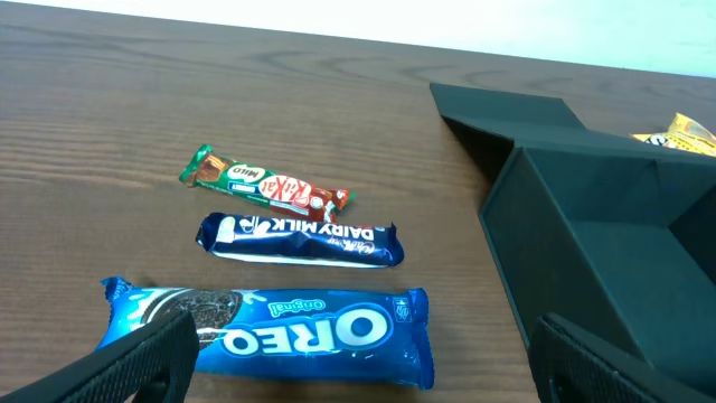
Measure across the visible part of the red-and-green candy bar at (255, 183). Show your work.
Real span ≈ 13.0 cm
Edge pixels: (190, 162), (338, 210)
Apparent span = √((338 − 190)² + (210 − 162)²) = 156 px
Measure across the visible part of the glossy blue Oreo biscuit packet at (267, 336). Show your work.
Real span ≈ 4.4 cm
Edge pixels: (265, 376), (270, 290)
Apparent span = √((270 − 265)² + (376 − 290)²) = 86 px
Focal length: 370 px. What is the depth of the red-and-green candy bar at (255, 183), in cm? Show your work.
Distance from the camera = focal length × real span / apparent span = 370 × 13.0 / 156 = 30.8 cm
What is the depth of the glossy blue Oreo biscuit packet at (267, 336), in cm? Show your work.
Distance from the camera = focal length × real span / apparent span = 370 × 4.4 / 86 = 18.9 cm
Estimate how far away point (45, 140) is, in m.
0.315
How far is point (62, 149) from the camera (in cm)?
31.0
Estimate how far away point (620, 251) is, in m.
0.319
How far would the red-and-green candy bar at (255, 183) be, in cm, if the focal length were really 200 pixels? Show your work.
Distance from the camera = focal length × real span / apparent span = 200 × 13.0 / 156 = 16.7 cm
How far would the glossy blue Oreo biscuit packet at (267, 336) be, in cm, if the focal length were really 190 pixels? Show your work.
Distance from the camera = focal length × real span / apparent span = 190 × 4.4 / 86 = 9.7 cm
